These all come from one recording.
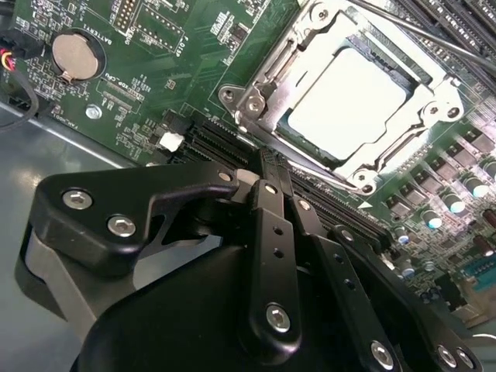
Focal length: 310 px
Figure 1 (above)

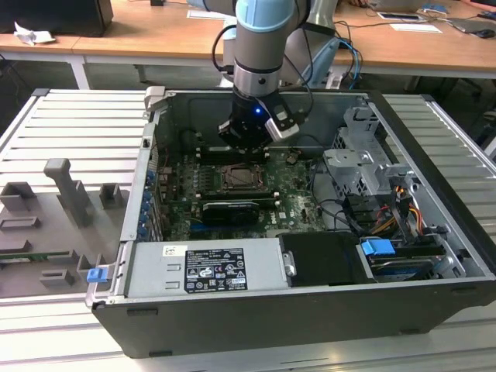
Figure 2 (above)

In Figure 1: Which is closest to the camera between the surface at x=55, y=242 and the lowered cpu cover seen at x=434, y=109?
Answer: the surface at x=55, y=242
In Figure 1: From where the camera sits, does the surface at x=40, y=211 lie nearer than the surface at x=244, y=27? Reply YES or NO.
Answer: YES
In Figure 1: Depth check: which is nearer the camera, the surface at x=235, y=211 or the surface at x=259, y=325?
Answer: the surface at x=259, y=325
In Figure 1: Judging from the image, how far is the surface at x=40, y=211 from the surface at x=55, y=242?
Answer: about 0.7 centimetres
